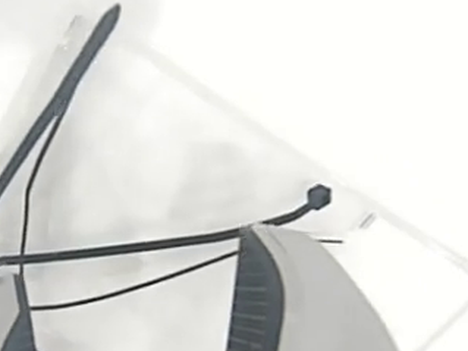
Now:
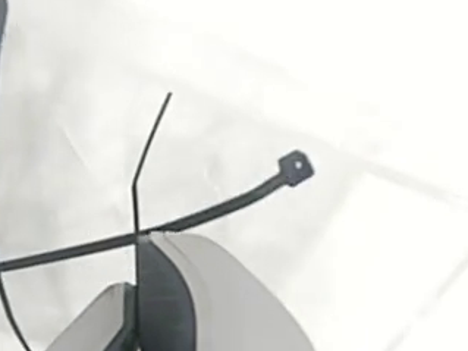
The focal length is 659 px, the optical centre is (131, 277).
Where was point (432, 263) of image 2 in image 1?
[413, 314]
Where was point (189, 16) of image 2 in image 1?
[239, 58]
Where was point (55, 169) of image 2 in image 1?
[92, 178]
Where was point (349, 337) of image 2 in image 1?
out of view
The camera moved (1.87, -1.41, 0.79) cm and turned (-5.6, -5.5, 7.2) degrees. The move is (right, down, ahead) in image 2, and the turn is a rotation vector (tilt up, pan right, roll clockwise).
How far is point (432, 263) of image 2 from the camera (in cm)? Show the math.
Same point in image 1: (413, 314)
Lens distortion: small
Corrected for the turn = (413, 314) rotated by (5.6, 5.5, -7.2) degrees = (490, 208)
Parallax in x = 490 - 432 = 58 px
Pixels from centre = 490 - 131 = 359 px
Depth = (focal length · move right - pixels from centre · move ahead) / parallax = (659 · 1.87 - 359 · 0.79) / 58 = (1232.33 - 283.61) / 58 = 948.72 / 58 = 16.4 cm
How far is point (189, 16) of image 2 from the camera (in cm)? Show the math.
Same point in image 1: (239, 58)
Lens distortion: small
Corrected for the turn = (239, 58) rotated by (5.6, 5.5, -7.2) degrees = (276, -38)
Parallax in x = 276 - 189 = 87 px
Pixels from centre = 276 - 131 = 145 px
Depth = (focal length · move right - pixels from centre · move ahead) / parallax = (659 · 1.87 - 145 · 0.79) / 87 = (1232.33 - 114.55) / 87 = 1117.78 / 87 = 12.8 cm
